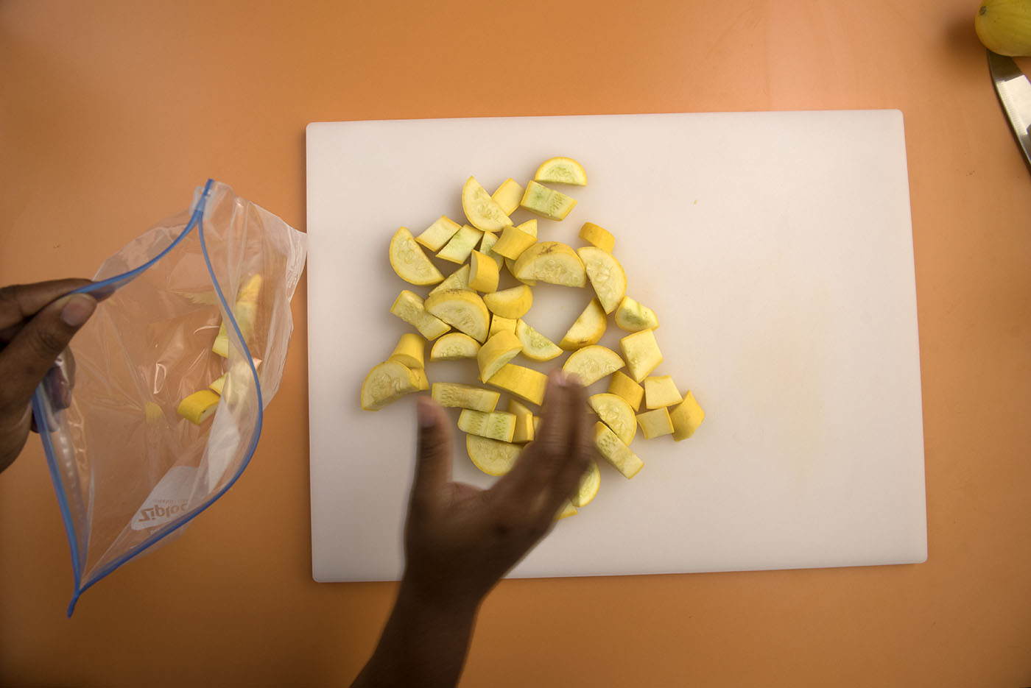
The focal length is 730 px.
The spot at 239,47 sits 50.3 centimeters from the camera.
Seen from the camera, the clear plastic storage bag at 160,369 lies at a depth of 43.9 centimeters.
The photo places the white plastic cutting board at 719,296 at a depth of 48.6 centimeters.
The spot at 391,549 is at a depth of 48.5 centimeters.
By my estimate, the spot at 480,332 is 45.9 centimeters from the camera.
